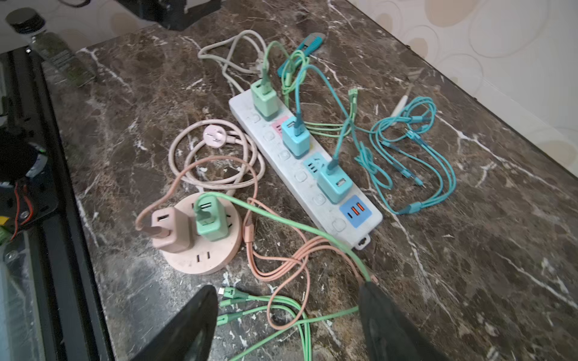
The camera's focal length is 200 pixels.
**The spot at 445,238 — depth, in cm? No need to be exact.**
Somewhere near 30 centimetres.

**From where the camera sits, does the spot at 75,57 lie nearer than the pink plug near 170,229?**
no

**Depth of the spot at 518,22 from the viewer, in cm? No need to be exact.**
That's 35 centimetres.

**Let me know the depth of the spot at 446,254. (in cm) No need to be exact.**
It's 29 centimetres away.

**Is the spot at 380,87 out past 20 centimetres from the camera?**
yes

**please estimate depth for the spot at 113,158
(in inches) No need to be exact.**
Looks like 13 inches.

